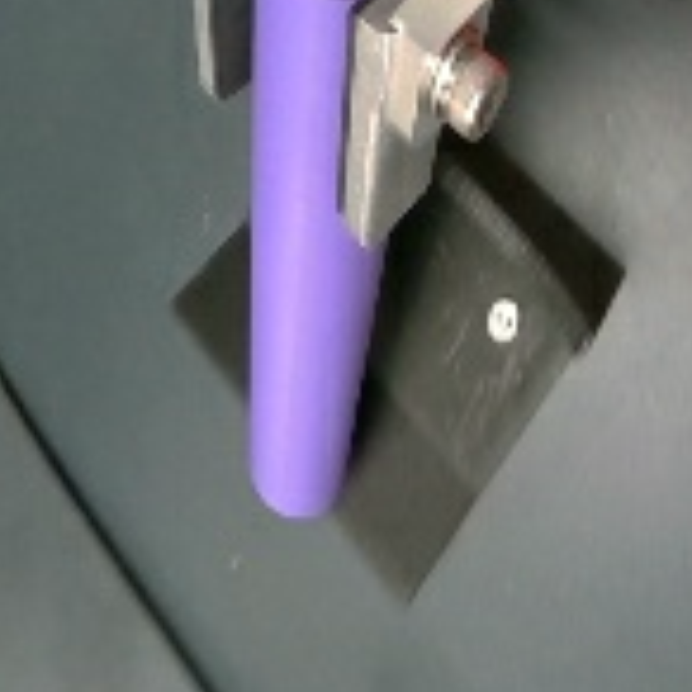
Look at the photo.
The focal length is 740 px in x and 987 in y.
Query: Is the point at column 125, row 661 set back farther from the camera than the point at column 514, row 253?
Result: Yes.
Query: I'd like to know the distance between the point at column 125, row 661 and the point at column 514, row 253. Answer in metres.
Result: approx 0.244 m
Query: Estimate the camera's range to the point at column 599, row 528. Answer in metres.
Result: 0.265 m or so.
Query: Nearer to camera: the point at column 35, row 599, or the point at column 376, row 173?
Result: The point at column 376, row 173 is nearer the lens.
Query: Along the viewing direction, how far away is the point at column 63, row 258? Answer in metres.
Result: Roughly 0.352 m.
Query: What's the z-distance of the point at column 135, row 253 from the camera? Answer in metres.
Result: Estimated at 0.333 m.
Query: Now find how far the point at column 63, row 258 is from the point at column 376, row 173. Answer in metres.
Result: 0.267 m or so.
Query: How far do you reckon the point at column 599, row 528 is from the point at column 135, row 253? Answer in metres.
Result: 0.210 m or so.
